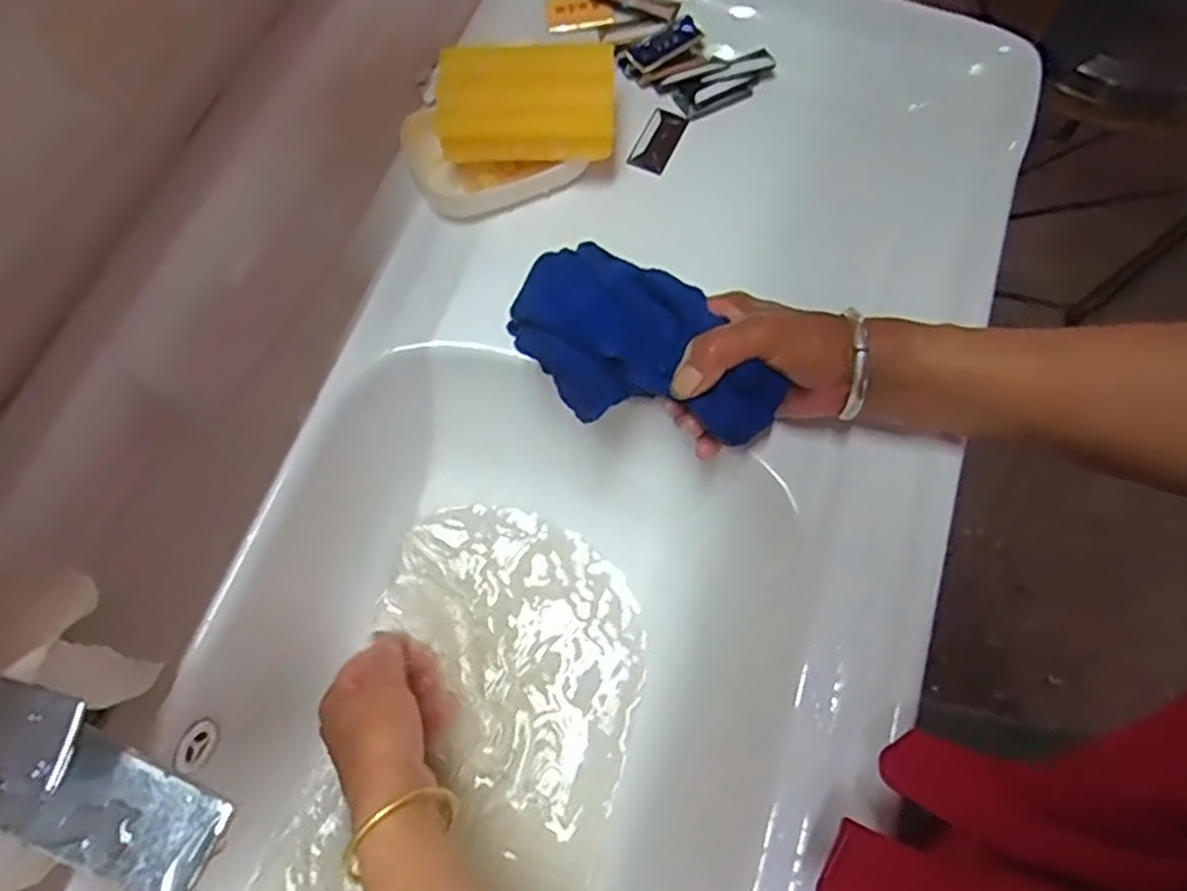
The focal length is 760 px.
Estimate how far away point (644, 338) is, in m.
0.38
